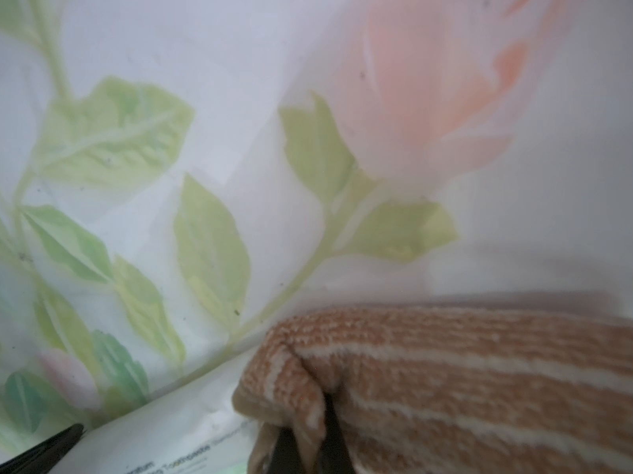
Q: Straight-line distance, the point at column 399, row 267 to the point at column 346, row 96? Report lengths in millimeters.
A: 44
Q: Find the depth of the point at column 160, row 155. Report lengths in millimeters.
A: 77
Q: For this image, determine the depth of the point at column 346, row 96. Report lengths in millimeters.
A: 64
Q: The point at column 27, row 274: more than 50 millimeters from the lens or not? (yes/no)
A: Yes.
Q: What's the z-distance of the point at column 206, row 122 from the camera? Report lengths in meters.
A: 0.072
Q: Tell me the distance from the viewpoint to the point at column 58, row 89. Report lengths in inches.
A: 3.0
